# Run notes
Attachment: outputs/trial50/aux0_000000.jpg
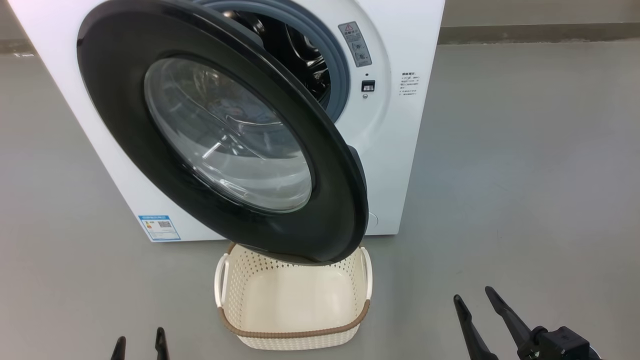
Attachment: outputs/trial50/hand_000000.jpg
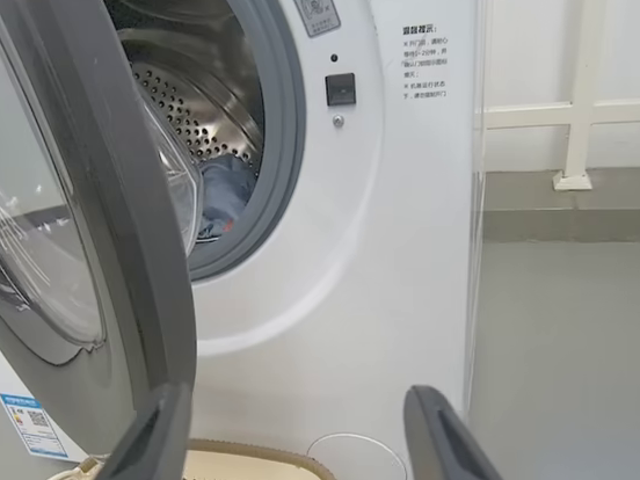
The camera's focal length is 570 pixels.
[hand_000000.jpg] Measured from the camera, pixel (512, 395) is 74.9 centimetres away.
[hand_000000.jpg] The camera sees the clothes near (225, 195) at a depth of 61.7 centimetres.
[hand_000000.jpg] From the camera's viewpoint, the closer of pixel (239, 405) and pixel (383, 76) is pixel (383, 76).
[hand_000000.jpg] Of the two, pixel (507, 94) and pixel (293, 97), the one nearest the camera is pixel (293, 97).
